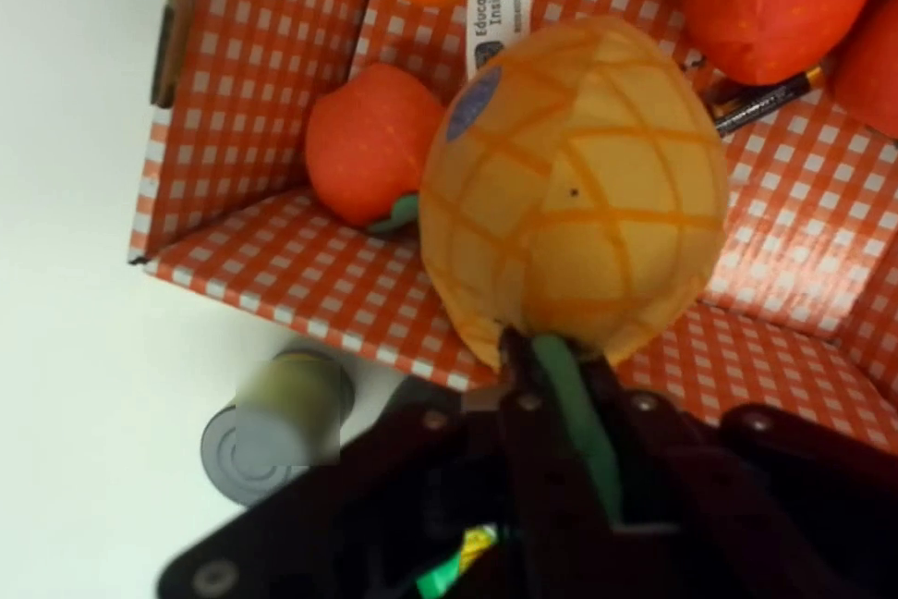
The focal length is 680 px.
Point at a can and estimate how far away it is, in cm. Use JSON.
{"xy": [250, 456], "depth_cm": 24.7}
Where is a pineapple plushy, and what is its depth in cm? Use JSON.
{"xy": [578, 185], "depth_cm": 14.3}
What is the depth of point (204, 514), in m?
0.332
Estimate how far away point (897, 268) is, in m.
0.238
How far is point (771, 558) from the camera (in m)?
0.080
